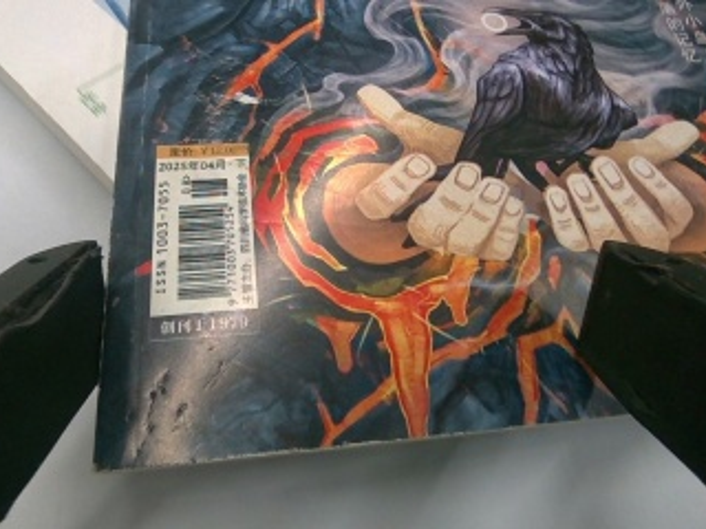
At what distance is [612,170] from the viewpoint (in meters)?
0.109

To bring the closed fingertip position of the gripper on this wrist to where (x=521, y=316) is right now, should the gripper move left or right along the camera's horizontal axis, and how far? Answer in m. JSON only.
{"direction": "right", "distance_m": 0.031}

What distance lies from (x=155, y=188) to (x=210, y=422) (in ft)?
0.147

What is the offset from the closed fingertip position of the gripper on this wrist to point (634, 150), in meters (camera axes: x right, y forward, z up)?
(0.062, 0.000, 0.027)

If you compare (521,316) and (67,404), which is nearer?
(67,404)

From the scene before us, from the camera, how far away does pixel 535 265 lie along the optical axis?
97mm

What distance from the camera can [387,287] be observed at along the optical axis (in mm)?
90

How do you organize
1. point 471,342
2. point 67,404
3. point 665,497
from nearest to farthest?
point 67,404 → point 471,342 → point 665,497

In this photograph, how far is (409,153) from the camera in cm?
10.1

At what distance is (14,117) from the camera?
12.9cm

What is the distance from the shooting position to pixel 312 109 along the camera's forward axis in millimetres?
101

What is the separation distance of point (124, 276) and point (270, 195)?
31mm

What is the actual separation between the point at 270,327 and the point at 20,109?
10.9 cm

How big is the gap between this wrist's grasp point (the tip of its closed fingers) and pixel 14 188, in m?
0.094

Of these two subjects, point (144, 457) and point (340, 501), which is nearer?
point (144, 457)

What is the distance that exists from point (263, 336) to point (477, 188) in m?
0.053

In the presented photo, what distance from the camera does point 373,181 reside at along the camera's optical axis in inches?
3.84

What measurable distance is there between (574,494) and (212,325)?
0.088 meters

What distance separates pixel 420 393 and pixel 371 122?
56mm

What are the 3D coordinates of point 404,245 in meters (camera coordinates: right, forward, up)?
(0.010, 0.094, 0.004)

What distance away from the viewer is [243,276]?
8.6 cm

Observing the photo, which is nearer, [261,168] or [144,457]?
[144,457]

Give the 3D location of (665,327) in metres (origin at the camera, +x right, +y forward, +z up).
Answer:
(0.046, 0.074, -0.009)

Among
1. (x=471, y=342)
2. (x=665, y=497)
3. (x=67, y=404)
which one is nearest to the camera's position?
(x=67, y=404)

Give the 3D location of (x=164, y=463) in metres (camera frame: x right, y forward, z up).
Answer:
(-0.030, 0.073, -0.031)

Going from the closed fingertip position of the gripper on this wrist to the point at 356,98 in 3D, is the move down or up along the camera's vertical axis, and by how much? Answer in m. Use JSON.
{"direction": "up", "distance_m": 0.038}

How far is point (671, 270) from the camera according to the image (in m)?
0.077
